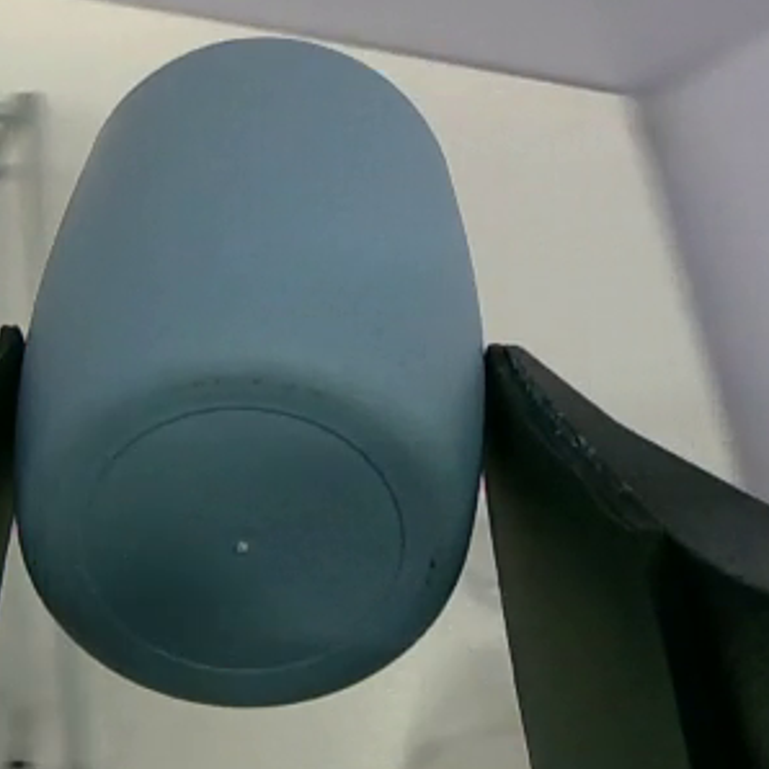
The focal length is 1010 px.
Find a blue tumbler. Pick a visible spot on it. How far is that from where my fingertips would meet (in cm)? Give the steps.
Where the fingertips would meet: at (257, 361), depth: about 14.9 cm
Blue tumbler: at (254, 383), depth: about 10.9 cm
Forward = object depth - fingertip depth = 10.9 - 14.9 = -4.0 cm
Right of the fingertips: about 0.1 cm
Down from the fingertips: about -0.2 cm
Straight-line distance = sqrt(forward^2 + right^2 + down^2) = sqrt((-4.0)^2 + 0.1^2 + (-0.2)^2) = 4.0 cm
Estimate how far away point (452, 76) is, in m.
0.800
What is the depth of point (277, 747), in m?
0.523
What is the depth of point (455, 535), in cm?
11.9
